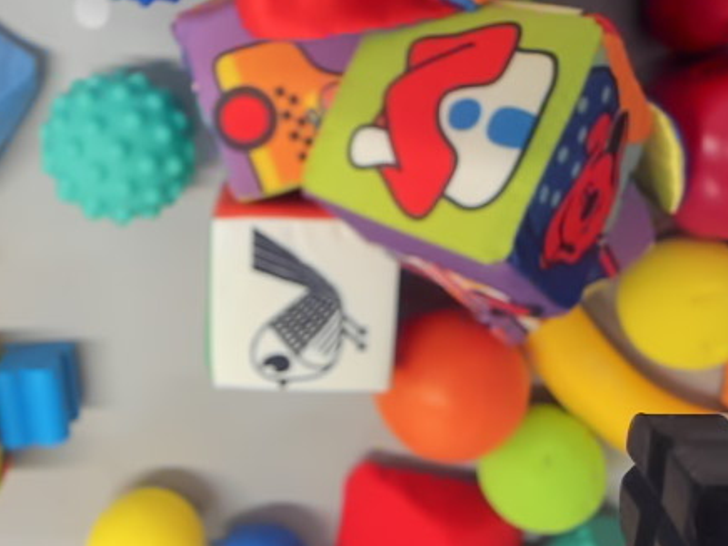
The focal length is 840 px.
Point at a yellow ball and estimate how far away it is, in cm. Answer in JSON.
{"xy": [692, 298], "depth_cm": 38.2}
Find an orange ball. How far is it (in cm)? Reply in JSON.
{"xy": [458, 398], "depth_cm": 37.2}
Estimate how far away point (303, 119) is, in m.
0.327
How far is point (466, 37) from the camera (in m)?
0.261
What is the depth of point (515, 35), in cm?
25.5
